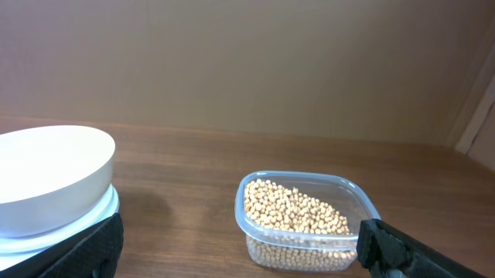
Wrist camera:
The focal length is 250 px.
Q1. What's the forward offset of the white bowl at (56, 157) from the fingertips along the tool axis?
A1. Approx. 234 mm.

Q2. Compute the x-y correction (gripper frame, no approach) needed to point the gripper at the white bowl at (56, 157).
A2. Left by 269 mm, down by 99 mm.

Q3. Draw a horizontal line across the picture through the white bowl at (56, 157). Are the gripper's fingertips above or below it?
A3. Below.

